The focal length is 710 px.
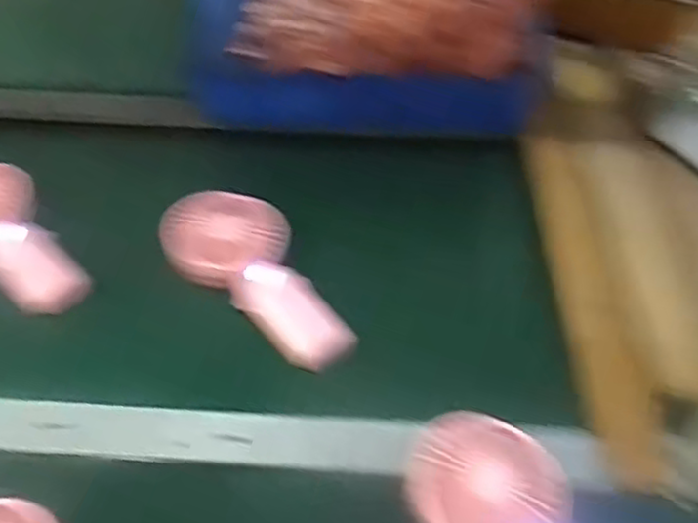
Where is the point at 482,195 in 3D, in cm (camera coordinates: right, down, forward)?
(14.7, -7.5, 80.8)

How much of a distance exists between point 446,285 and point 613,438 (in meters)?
0.321

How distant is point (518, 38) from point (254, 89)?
286 mm

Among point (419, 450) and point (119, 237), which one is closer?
point (419, 450)

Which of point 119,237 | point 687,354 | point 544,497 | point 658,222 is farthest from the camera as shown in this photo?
point 119,237

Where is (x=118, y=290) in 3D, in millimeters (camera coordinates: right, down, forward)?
(-257, 31, 763)

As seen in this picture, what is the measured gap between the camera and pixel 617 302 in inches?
23.99

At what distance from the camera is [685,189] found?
2.228ft

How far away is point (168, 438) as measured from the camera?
0.506 m

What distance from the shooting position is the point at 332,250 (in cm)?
84.7

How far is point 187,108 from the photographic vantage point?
79.5cm

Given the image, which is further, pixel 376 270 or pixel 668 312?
pixel 376 270

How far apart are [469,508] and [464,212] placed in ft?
1.407

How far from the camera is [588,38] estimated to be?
85.2 cm

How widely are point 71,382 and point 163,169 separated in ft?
0.848

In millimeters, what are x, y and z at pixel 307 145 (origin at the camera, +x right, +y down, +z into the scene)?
(-52, -137, 833)

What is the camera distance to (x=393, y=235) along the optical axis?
2.753 feet

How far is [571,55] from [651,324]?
15.75 inches

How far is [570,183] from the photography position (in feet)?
2.294

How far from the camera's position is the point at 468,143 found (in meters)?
0.807

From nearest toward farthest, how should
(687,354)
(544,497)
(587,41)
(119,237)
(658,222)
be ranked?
(544,497) → (687,354) → (658,222) → (119,237) → (587,41)

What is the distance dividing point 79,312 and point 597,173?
548mm

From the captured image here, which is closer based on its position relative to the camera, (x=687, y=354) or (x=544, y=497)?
(x=544, y=497)
